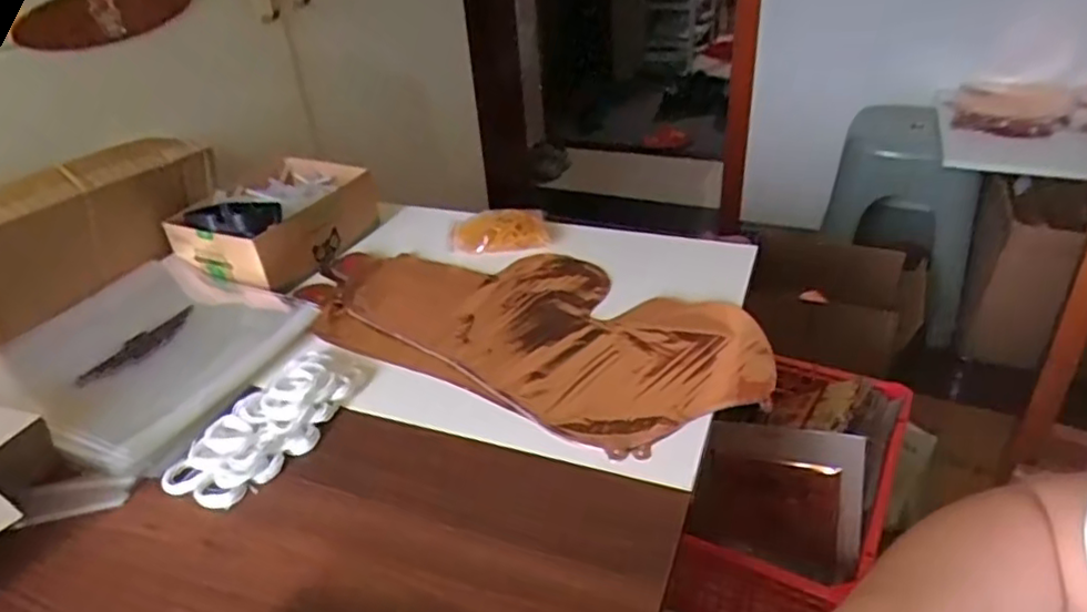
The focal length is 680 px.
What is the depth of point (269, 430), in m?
0.507
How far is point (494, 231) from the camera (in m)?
0.728
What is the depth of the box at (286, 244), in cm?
73.7
